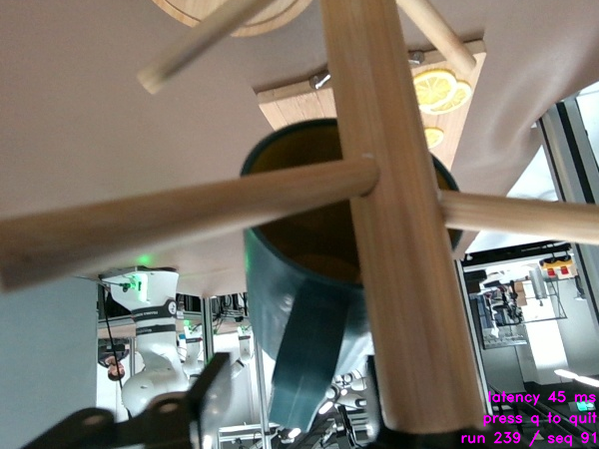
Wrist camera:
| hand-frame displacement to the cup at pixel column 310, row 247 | 0.2 in right, then 2.3 in up, then 0.3 in forward |
